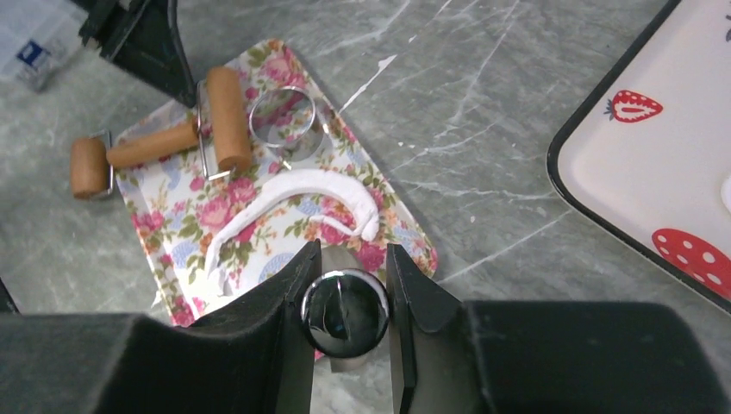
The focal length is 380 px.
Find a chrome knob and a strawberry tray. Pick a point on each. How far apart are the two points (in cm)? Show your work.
Chrome knob: pixel (346, 299), depth ≈ 10.2 cm
Strawberry tray: pixel (640, 150), depth ≈ 29.7 cm
Gap in the image plane ≈ 23.3 cm
Depth gap = 29.7 − 10.2 = 19.5 cm
Straight-line distance = √(gap in the image plane² + depth gap²) = √(23.3² + 19.5²) = 30.4 cm
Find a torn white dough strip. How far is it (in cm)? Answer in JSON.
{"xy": [293, 183], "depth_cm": 33.2}
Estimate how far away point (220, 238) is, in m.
0.330
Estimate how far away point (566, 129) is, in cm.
30.0
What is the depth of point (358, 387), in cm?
28.2
